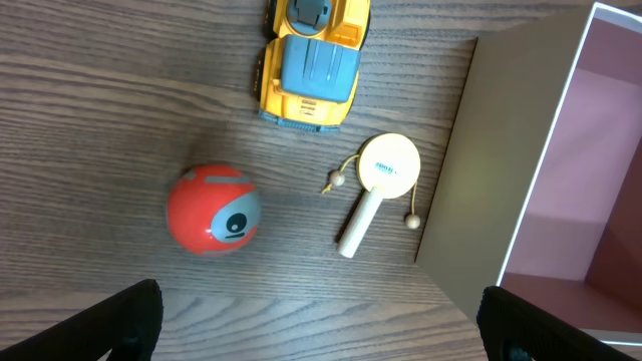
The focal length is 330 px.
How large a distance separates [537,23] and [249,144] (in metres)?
0.20

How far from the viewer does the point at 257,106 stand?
0.754 ft

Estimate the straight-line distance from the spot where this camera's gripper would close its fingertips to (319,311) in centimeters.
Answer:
19.8

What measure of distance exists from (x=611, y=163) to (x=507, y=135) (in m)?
0.17

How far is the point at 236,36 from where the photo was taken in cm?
21.7

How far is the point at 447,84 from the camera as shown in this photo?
252 mm

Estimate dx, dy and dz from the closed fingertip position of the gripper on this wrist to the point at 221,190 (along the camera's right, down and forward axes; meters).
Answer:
(-0.058, -0.029, 0.094)

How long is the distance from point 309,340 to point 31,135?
0.26 metres

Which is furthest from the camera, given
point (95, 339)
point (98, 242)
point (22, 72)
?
point (98, 242)

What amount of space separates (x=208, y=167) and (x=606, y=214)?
35.8 centimetres

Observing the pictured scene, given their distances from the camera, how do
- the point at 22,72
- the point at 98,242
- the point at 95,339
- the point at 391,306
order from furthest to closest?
1. the point at 391,306
2. the point at 98,242
3. the point at 22,72
4. the point at 95,339

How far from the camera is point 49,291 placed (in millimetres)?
233

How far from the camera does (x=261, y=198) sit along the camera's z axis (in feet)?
0.81

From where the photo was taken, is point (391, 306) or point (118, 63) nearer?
point (118, 63)

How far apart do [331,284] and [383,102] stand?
0.503ft

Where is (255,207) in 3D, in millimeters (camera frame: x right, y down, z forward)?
(-42, 16, 202)

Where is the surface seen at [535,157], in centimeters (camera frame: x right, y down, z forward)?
(11.8, -1.3, 17.9)

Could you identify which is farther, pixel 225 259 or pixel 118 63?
pixel 225 259

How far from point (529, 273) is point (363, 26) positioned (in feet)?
0.91

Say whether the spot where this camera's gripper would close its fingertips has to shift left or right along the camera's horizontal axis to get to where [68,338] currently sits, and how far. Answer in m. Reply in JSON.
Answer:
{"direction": "left", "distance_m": 0.048}

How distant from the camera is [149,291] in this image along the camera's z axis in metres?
0.09

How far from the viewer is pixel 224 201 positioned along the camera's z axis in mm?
187

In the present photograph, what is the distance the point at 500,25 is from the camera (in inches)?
9.77

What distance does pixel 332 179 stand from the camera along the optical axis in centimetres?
24.7

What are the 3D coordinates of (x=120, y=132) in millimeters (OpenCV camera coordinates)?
(-136, -33, 218)

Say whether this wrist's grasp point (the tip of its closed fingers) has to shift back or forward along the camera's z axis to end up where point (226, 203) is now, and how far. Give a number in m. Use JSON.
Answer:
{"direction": "forward", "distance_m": 0.092}

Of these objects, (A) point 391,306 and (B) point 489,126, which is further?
(A) point 391,306
